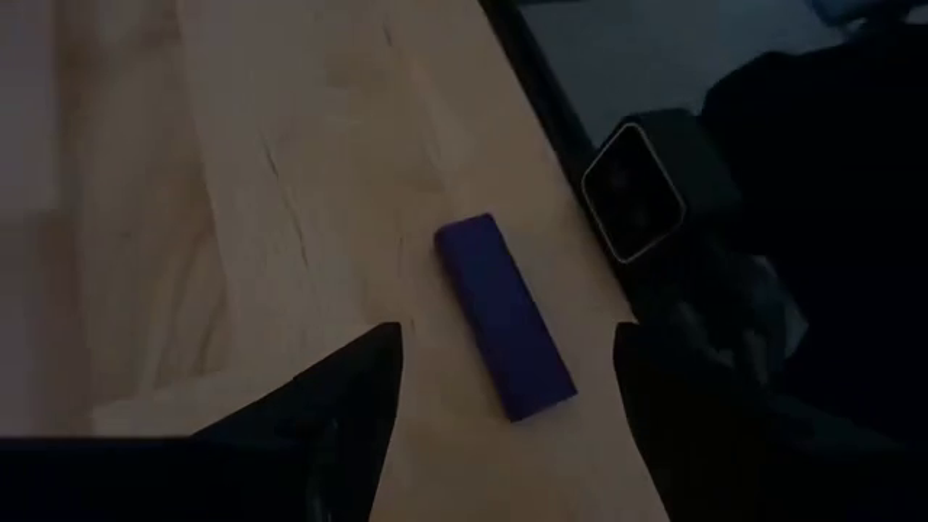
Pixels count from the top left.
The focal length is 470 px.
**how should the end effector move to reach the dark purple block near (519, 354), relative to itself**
0.008 m to the right, 0.031 m down and 0.049 m forward

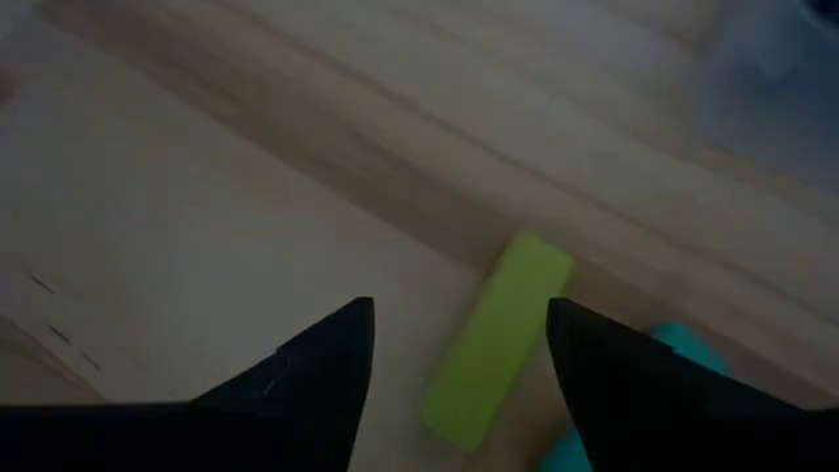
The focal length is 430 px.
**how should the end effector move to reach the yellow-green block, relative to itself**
0.012 m to the right, 0.032 m down and 0.026 m forward

